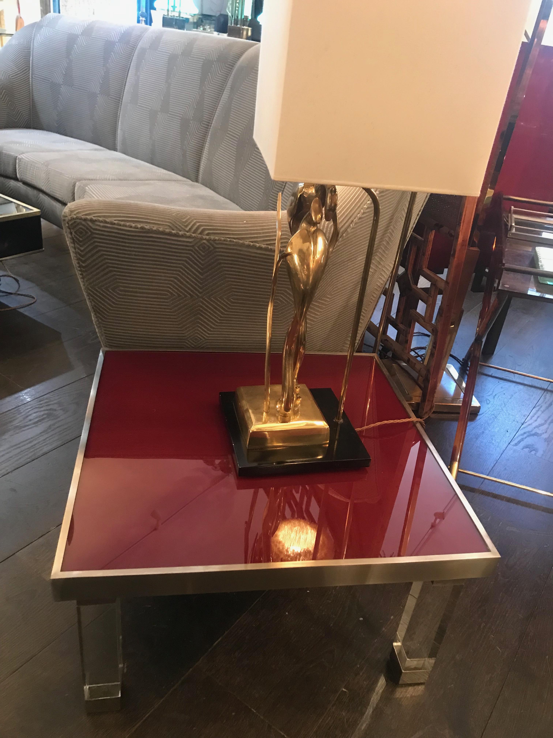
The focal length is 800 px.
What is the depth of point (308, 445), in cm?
129.3
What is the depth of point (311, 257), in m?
1.19
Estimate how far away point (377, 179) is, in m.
1.01
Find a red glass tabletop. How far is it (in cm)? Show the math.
Pixel: (251, 521)
Edges: (78, 466), (472, 514)
Apparent size = √((472 - 78)² + (514 - 466)²) = 397 px
True size ≈ 60.5 cm
Distance = focal length · true size / apparent size = 800 · 60.5 / 397 = 121.9 cm
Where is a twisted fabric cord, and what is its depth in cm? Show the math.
Pixel: (397, 421)
Edges: (355, 429), (431, 414)
Apparent size = √((431 - 355)² + (429 - 414)²) = 77 px
True size ≈ 13.8 cm
Distance = focal length · true size / apparent size = 800 · 13.8 / 77 = 143.4 cm
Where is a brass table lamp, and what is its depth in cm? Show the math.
Pixel: (291, 403)
Edges: (287, 471), (309, 184)
Apparent size = √((309 - 287)² + (471 - 184)²) = 288 px
True size ≈ 45.9 cm
Distance = focal length · true size / apparent size = 800 · 45.9 / 288 = 127.5 cm
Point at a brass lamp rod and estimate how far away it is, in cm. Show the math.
Pixel: (360, 300)
Edges: (338, 422), (376, 194)
Apparent size = √((376 - 338)² + (422 - 194)²) = 231 px
True size ≈ 35.6 cm
Distance = focal length · true size / apparent size = 800 · 35.6 / 231 = 123.3 cm
